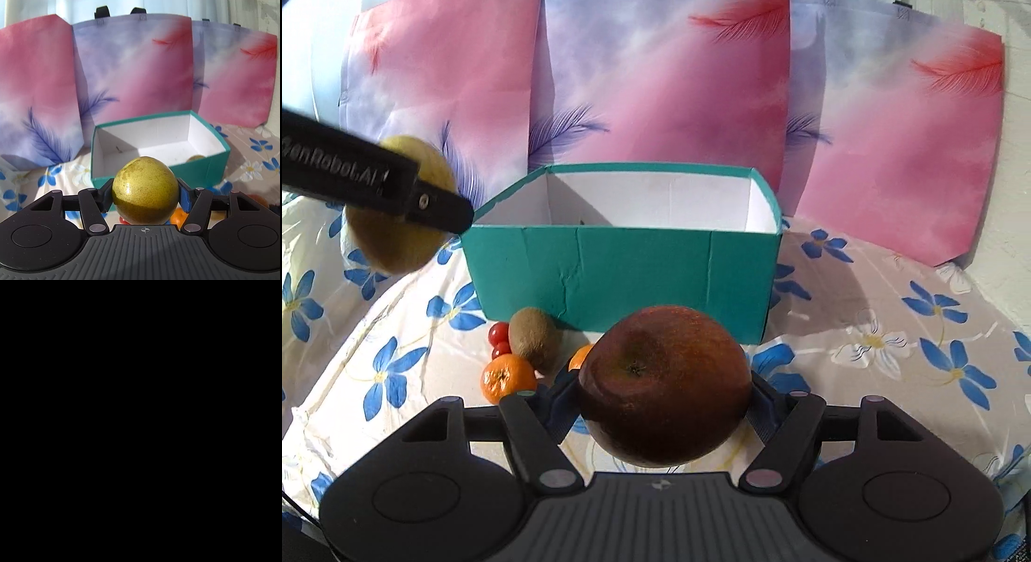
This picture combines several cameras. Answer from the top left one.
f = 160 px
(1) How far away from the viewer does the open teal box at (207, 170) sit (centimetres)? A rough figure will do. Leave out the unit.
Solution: 31
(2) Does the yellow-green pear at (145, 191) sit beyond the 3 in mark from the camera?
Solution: Yep
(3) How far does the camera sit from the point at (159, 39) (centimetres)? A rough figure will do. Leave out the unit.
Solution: 40
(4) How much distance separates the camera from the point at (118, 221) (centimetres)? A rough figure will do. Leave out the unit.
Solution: 30
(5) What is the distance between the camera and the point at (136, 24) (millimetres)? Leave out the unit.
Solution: 369
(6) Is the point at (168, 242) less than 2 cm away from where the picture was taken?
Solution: Nope
